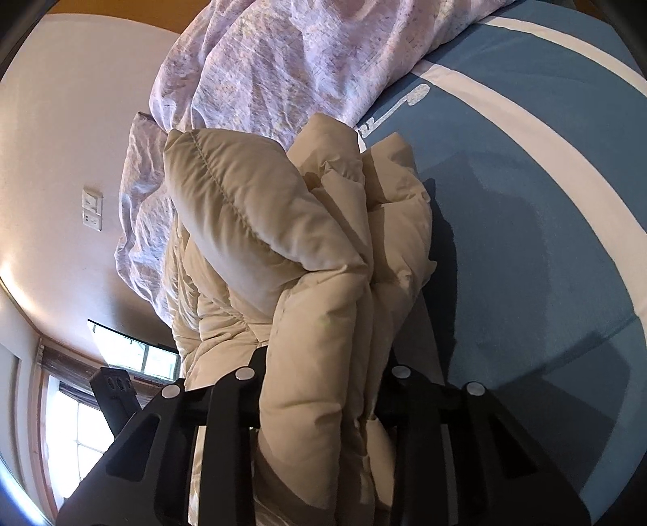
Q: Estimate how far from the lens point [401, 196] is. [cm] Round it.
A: About 10 centimeters.
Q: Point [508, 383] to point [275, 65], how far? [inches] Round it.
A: Estimated: 14 inches.
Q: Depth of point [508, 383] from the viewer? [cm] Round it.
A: That's 8 centimeters.
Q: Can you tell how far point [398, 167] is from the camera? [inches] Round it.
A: Approximately 4 inches.
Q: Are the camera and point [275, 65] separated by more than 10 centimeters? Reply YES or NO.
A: YES
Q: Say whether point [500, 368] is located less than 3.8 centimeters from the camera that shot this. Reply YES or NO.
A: NO
